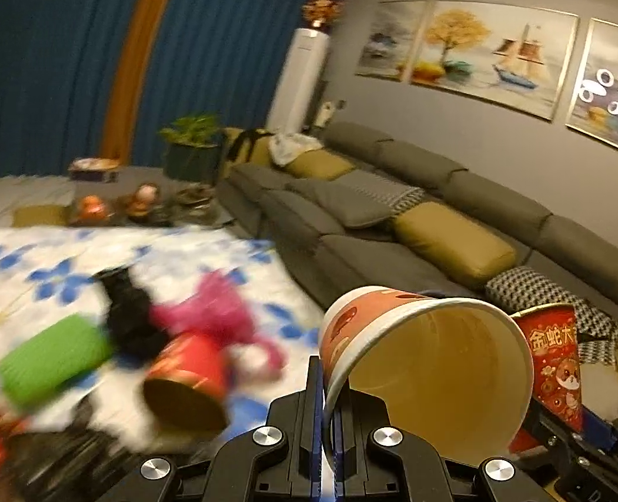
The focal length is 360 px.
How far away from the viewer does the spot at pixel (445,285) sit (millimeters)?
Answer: Its depth is about 1554 mm.
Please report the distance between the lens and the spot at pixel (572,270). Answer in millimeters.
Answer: 1420 mm or so.
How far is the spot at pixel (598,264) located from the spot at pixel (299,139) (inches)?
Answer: It comes to 89.6 in.
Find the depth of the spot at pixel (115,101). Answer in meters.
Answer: It's 2.574 m away.
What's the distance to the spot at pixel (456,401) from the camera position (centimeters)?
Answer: Close to 13.1 cm.
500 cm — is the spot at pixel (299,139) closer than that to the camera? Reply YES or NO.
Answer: YES
